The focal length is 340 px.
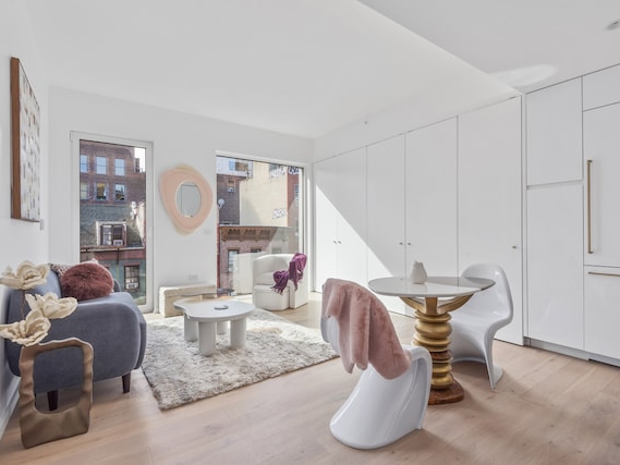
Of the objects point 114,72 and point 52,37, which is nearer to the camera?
point 52,37

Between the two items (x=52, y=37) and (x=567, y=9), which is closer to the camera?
(x=567, y=9)

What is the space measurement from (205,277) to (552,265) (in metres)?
4.10

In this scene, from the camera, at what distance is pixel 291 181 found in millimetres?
5846

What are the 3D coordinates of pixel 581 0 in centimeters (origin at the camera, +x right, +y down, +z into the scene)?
(150, -128, 182)

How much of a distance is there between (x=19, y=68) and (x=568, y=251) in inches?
163

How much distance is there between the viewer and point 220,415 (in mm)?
1999

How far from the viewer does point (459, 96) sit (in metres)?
3.50

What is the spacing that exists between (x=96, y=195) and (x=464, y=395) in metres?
4.39

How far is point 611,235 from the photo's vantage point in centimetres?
254

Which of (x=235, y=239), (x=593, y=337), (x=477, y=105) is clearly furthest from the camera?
(x=235, y=239)

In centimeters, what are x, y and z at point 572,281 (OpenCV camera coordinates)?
(220, 41, 276)

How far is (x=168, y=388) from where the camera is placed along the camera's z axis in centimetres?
230

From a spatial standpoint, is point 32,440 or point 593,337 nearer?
point 32,440

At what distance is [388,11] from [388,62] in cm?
128

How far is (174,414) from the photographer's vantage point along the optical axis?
6.66 ft

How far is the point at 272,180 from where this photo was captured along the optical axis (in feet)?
18.6

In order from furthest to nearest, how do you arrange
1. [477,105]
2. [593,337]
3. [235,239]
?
1. [235,239]
2. [477,105]
3. [593,337]

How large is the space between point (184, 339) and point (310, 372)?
53.5 inches

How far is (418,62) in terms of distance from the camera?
319 centimetres

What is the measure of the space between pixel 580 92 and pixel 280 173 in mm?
4074

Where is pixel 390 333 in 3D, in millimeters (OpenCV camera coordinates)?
(368, 460, 1533)

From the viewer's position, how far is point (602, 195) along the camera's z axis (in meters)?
2.58
